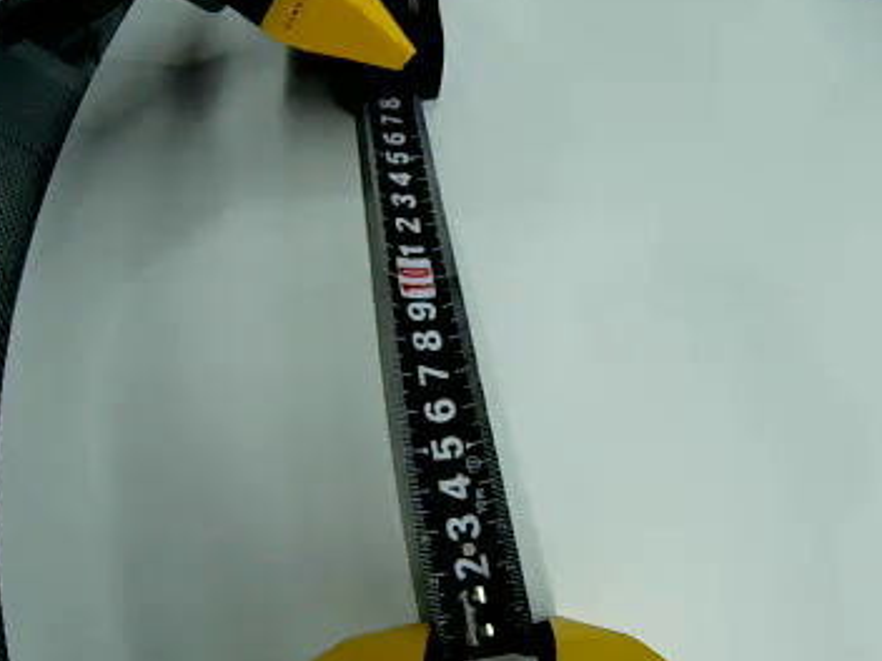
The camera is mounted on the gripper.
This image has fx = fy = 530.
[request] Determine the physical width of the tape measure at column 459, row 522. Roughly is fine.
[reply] 2 cm.
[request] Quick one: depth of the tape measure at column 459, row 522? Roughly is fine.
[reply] 11 cm.
